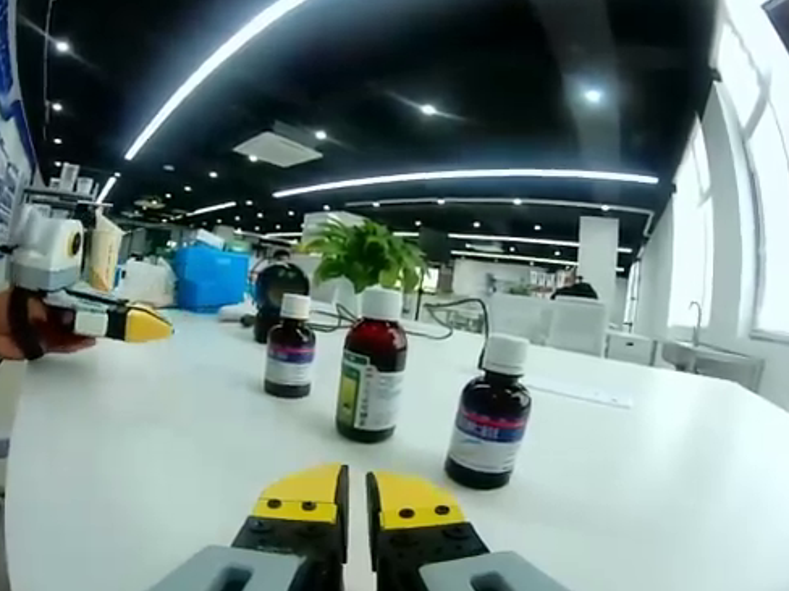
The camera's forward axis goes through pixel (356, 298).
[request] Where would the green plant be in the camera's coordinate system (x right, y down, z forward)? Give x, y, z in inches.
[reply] (-0.8, -5.7, 38.2)
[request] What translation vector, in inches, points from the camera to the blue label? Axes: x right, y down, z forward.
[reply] (2.8, 3.0, 7.3)
